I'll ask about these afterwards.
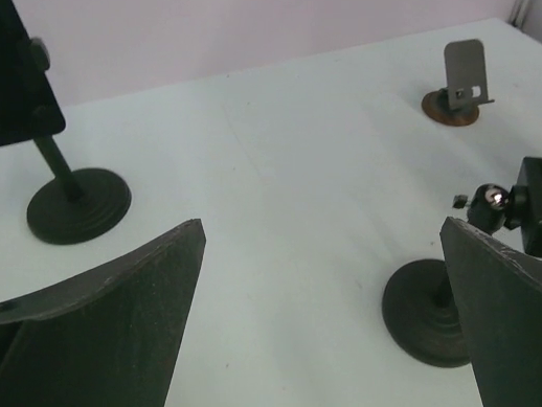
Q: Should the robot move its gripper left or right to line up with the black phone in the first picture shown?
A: Left.
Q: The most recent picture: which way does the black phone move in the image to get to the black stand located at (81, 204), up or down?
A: Down.
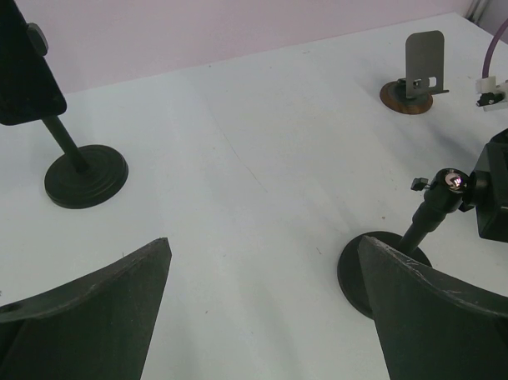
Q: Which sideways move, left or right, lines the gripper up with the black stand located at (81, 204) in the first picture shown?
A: Left.
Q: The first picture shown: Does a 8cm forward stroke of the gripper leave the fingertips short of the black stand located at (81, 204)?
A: Yes.
